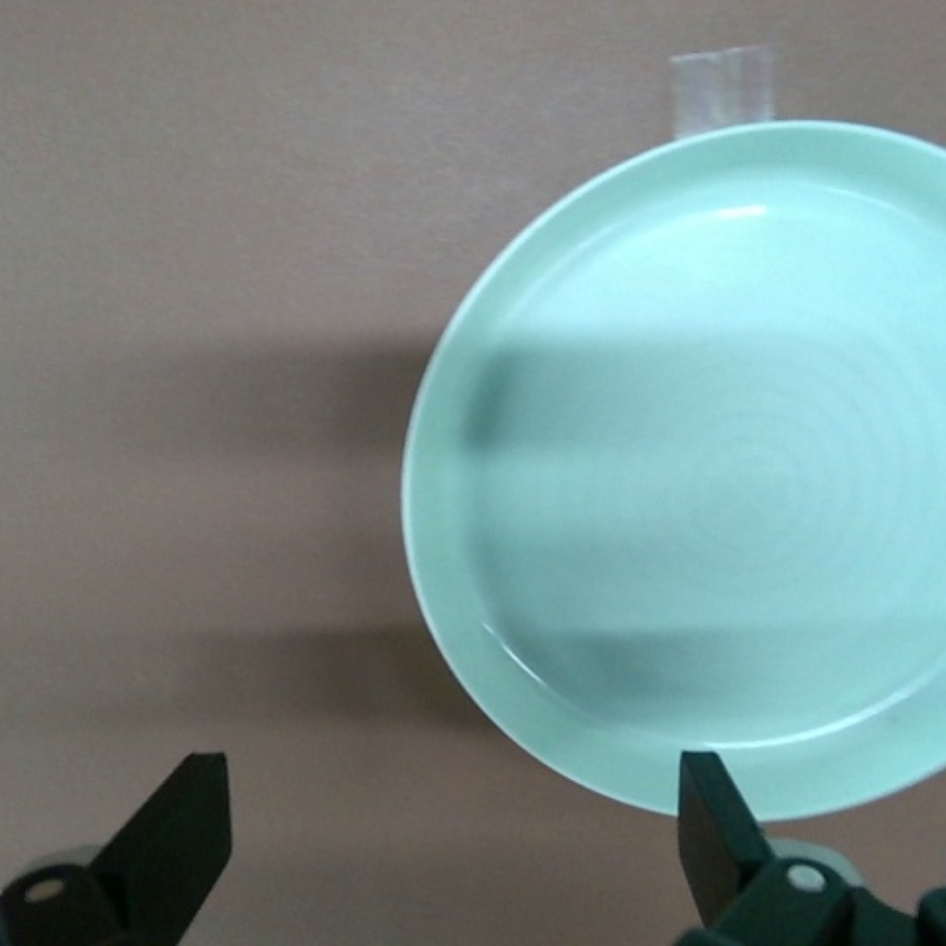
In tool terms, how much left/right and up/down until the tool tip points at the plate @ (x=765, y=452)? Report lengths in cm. 8.1 cm to the right and 6.6 cm up to line up with the plate @ (x=765, y=452).
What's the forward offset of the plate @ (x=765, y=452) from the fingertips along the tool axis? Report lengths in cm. 4.9 cm in the pointing direction.
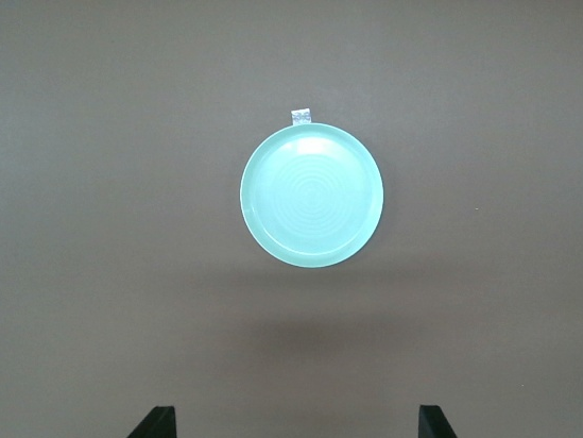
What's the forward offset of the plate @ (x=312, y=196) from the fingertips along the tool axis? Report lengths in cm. 39.2 cm in the pointing direction.
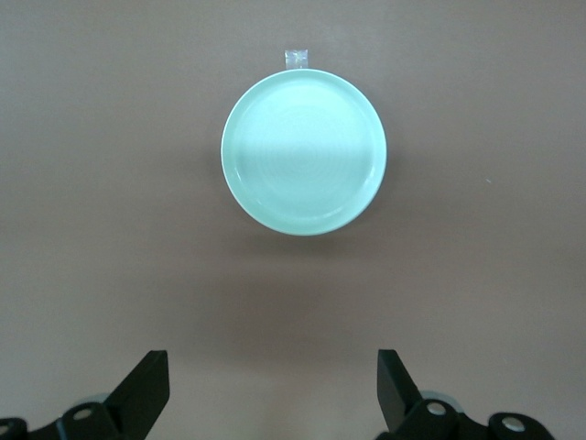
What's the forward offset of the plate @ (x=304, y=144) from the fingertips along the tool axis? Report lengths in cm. 25.6 cm in the pointing direction.
